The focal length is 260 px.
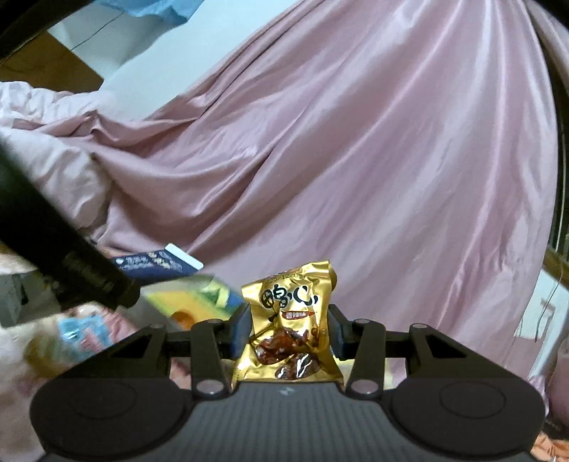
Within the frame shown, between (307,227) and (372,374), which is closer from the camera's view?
(372,374)

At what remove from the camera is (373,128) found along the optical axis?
2.053 feet

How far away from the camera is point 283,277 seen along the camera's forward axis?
0.510ft

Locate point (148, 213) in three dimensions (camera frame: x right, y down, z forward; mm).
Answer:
(-276, -65, 468)

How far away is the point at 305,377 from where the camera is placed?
0.120 m

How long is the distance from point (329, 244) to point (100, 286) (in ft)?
1.688

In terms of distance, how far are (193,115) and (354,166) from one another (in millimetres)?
413

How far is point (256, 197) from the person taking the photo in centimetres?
52.6

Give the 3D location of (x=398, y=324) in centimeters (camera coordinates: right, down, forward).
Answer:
(24.9, 17.6, 54.0)

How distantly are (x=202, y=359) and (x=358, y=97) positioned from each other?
0.660 meters

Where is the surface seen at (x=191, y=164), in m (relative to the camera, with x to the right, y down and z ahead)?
(-0.212, -0.181, 0.533)

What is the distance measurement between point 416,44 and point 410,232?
0.588 meters

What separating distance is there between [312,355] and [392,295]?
461mm

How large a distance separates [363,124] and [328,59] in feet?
0.802

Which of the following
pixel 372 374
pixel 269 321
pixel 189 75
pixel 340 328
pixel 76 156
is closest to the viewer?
pixel 372 374

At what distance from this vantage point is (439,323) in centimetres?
56.2

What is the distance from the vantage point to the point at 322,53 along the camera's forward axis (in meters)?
0.626

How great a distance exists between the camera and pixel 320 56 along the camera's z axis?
627 millimetres

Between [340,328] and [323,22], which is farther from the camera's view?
[323,22]

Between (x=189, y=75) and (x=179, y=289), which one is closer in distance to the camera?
(x=179, y=289)

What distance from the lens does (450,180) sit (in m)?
0.503

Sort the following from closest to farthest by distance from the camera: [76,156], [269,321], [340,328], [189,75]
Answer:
[340,328], [269,321], [76,156], [189,75]

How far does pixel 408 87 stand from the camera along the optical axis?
0.589 metres
